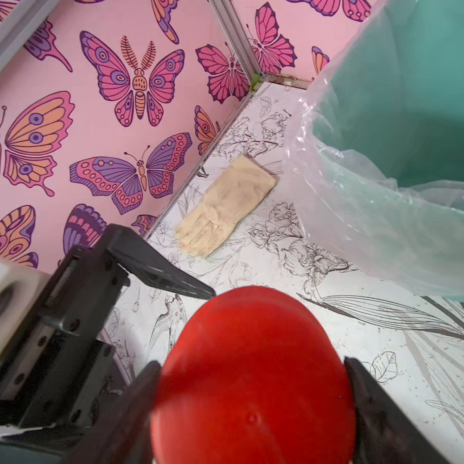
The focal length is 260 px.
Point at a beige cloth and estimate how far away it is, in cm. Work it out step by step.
Location: (244, 182)
Edges: (183, 250), (259, 167)
Span in the image = sqrt((259 - 183)^2 + (250 - 167)^2) = 113 px
Actual span ≈ 24.3 cm
Depth = focal length * actual span / span in the image = 260 * 24.3 / 113 = 55.9 cm
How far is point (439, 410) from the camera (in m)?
0.312
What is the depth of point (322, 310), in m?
0.414
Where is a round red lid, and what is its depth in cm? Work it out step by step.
Location: (255, 393)
Edges: (160, 375), (346, 375)
Span in the image = 346 - 160 = 186 px
Actual span ≈ 5.8 cm
Depth = focal length * actual span / span in the image = 260 * 5.8 / 186 = 8.1 cm
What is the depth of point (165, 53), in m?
0.584
